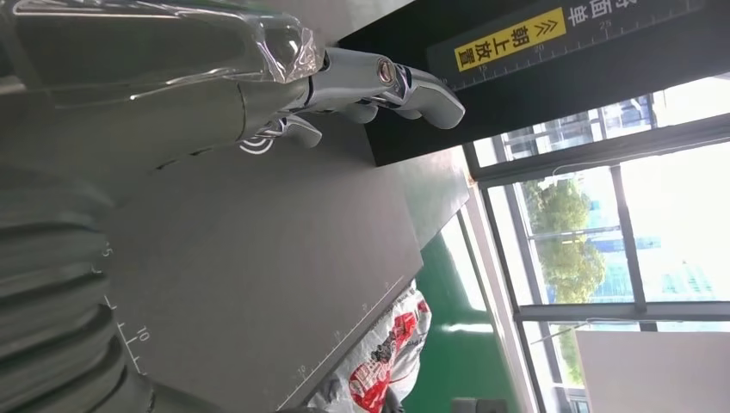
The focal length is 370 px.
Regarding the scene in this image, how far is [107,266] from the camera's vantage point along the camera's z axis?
18.7 centimetres
